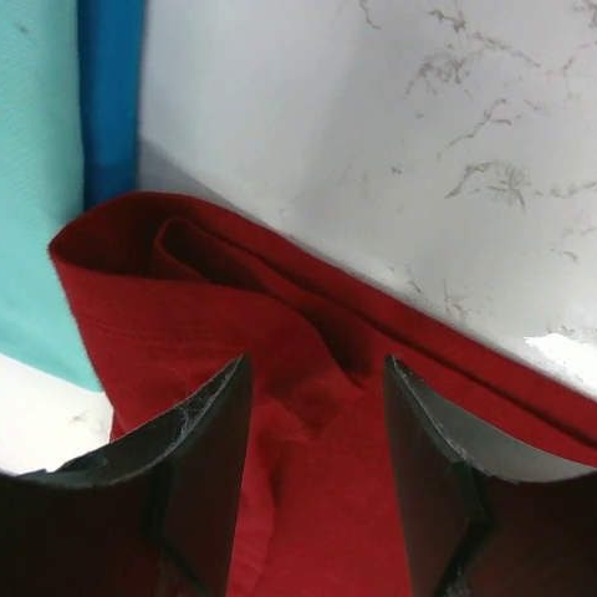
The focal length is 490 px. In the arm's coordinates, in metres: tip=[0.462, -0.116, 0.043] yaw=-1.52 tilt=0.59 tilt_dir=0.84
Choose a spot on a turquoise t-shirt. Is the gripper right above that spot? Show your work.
Turquoise t-shirt: at (5, 174)
Going straight down, the gripper lands at: (344, 333)
Gap right in the image ≈ -0.098 m
Gap up in the image ≈ 0.053 m
Image right, in the arm's axes = (cos(yaw), sin(yaw)) = (cos(-1.52), sin(-1.52)) = (0.051, -0.999)
Image up, in the arm's axes = (-sin(yaw), cos(yaw)) = (0.999, 0.051)
Move = gap right * image right + gap up * image up = -0.098 * (0.051, -0.999) + 0.053 * (0.999, 0.051) = (0.048, 0.101) m
New position = tip + move = (0.462, -0.116) + (0.048, 0.101) = (0.510, -0.015) m
Distance to move = sqrt(0.048^2 + 0.101^2) = 0.112 m
Lined up (within 0.02 m)? 0.112 >= 0.02, so no
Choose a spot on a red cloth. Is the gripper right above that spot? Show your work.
Red cloth: at (179, 286)
Going straight down, the gripper lands at: (344, 333)
Gap right in the image ≈ -0.049 m
Gap up in the image ≈ 0.019 m
Image right, in the arm's axes = (cos(yaw), sin(yaw)) = (cos(-1.52), sin(-1.52)) = (0.051, -0.999)
Image up, in the arm's axes = (-sin(yaw), cos(yaw)) = (0.999, 0.051)
Move = gap right * image right + gap up * image up = -0.049 * (0.051, -0.999) + 0.019 * (0.999, 0.051) = (0.016, 0.050) m
New position = tip + move = (0.462, -0.116) + (0.016, 0.050) = (0.478, -0.066) m
Distance to move = sqrt(0.016^2 + 0.050^2) = 0.052 m
Lined up (within 0.02 m)? 0.052 >= 0.02, so no
